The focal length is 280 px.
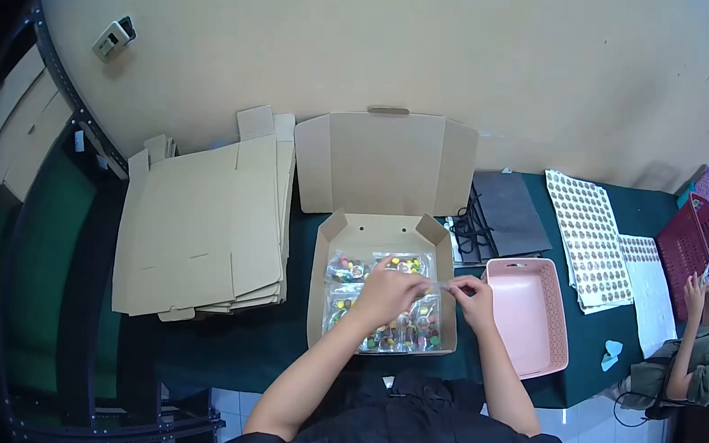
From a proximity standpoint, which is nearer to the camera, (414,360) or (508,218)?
(414,360)

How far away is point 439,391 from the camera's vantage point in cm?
41.8

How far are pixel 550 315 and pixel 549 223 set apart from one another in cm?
30.9

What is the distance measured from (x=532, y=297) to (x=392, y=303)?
516 millimetres

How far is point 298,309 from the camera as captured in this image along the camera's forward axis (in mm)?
679

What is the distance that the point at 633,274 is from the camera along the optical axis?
2.021 ft

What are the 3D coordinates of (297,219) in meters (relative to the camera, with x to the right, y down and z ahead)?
(-0.158, -0.007, 0.756)

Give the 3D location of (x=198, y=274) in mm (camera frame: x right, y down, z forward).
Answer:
(-308, 98, 470)

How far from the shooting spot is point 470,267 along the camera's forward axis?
2.342 feet

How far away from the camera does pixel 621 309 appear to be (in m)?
0.565

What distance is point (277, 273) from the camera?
1.587 feet

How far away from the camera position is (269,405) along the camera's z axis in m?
0.315

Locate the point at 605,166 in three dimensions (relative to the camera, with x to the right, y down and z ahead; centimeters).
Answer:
(106.6, -26.7, 80.1)

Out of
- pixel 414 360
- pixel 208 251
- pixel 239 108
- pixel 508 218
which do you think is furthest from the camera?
pixel 508 218

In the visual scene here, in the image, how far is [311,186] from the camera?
2.456ft

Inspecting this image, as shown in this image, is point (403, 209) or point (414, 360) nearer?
point (414, 360)

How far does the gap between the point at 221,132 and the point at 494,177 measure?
856 mm

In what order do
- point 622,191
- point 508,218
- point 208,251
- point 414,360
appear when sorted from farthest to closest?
point 622,191, point 508,218, point 414,360, point 208,251

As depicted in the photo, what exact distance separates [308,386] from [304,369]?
27 mm

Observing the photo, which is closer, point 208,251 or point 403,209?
point 208,251

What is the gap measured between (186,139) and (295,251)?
0.481m

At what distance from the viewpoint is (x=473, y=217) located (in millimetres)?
752

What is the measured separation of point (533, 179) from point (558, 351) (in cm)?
60.7
